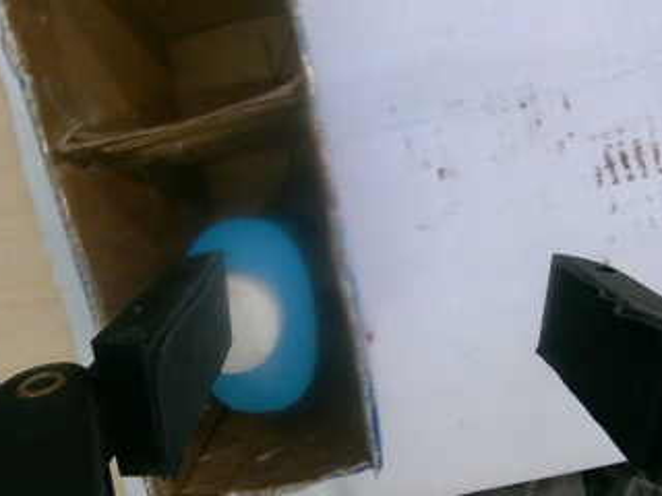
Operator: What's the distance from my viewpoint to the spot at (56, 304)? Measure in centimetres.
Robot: 36.3 centimetres
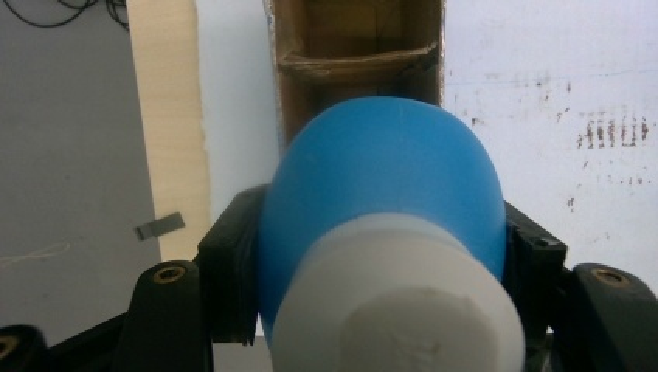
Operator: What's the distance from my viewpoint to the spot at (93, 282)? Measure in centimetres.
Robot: 117.5 centimetres
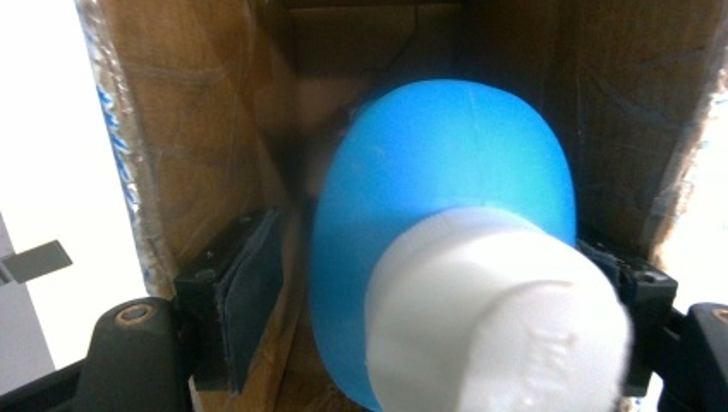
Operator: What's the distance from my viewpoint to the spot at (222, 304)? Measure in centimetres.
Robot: 6.4 centimetres
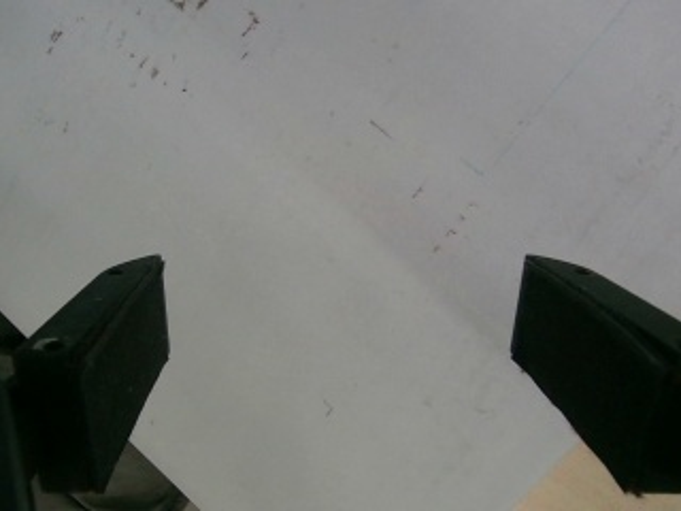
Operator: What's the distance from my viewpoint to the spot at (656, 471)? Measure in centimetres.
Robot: 7.3 centimetres
